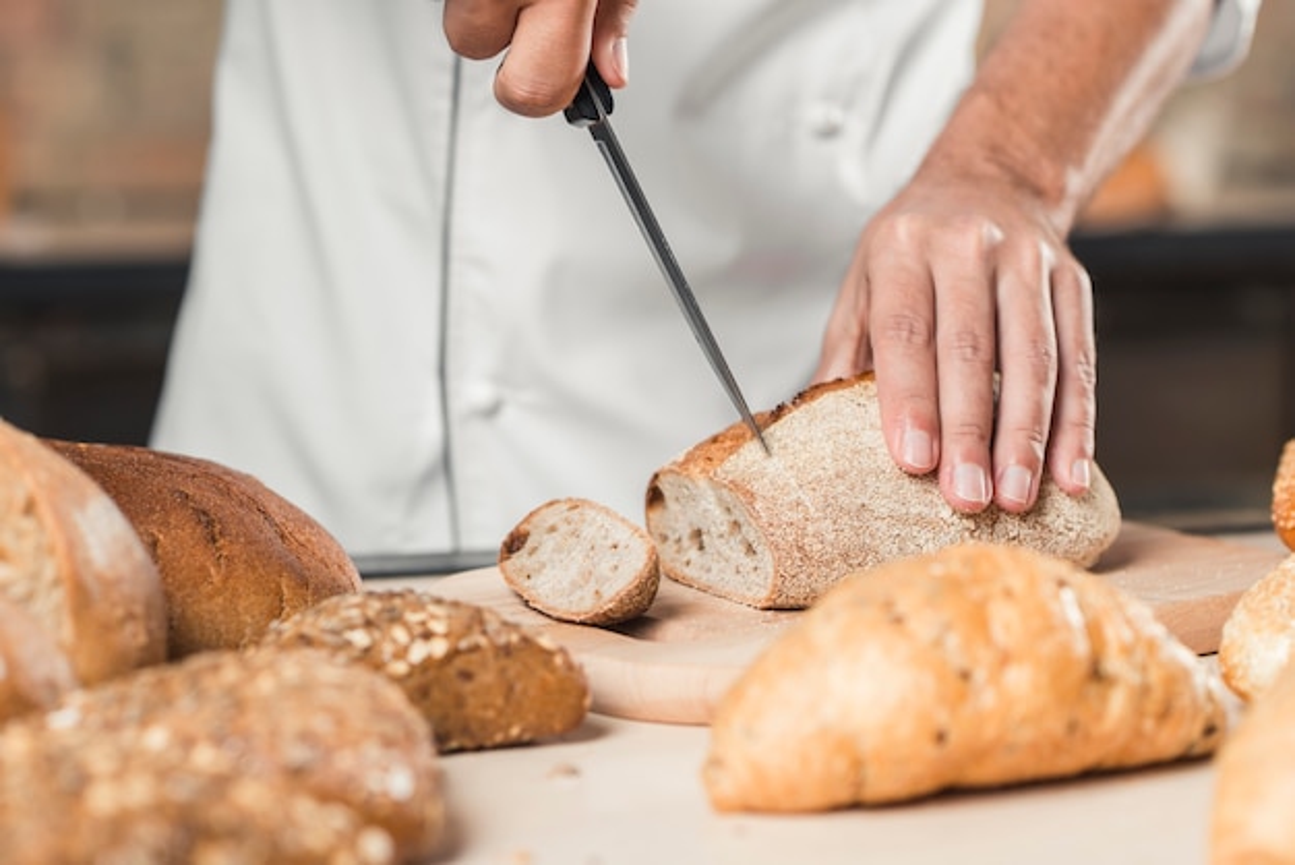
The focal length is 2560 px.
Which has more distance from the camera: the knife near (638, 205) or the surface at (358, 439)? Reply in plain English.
The more distant is the surface at (358, 439).
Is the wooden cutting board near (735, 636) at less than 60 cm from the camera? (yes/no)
no
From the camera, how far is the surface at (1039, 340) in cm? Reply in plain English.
109.3 cm or so.
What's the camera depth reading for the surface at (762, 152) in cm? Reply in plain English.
The surface at (762, 152) sits about 132.9 cm away.
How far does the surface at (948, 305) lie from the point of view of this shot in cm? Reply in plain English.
The camera is 109.7 cm from the surface at (948, 305).
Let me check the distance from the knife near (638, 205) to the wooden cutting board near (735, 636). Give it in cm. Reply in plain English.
About 19.3 cm, straight-line.
